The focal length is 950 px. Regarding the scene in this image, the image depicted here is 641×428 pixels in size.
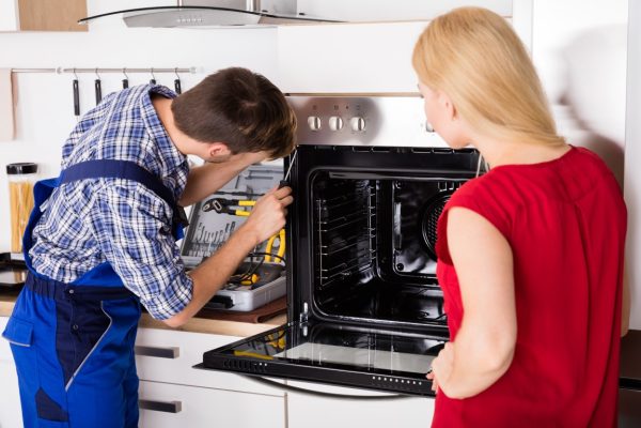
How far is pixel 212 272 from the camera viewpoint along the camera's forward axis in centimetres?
191

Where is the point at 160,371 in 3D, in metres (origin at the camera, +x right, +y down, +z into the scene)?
(-0.36, 0.36, 2.16)

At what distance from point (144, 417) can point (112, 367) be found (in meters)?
0.29

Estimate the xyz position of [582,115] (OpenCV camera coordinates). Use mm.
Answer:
(439, -165, 1593)

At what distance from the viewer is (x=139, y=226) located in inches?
67.2

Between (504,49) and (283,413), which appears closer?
(504,49)

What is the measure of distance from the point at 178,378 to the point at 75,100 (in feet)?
3.22

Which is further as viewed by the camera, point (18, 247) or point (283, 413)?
point (18, 247)

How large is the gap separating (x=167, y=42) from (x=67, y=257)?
92 cm

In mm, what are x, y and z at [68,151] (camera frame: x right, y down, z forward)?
(-523, -130, 1979)

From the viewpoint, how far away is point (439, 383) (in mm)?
1293

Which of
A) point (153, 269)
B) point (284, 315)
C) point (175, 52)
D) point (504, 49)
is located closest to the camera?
point (504, 49)

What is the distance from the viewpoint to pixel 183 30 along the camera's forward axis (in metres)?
2.60

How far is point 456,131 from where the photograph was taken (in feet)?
4.09

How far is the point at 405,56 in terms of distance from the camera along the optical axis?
1.78m

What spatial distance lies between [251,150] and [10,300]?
2.92ft

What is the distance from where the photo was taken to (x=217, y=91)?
172 centimetres

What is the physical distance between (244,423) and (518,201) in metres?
1.10

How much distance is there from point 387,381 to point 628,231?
47 cm

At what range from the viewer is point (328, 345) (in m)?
1.83

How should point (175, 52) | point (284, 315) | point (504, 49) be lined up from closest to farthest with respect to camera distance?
point (504, 49)
point (284, 315)
point (175, 52)

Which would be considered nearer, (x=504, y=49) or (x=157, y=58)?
(x=504, y=49)

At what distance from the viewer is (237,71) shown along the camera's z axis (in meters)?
1.76
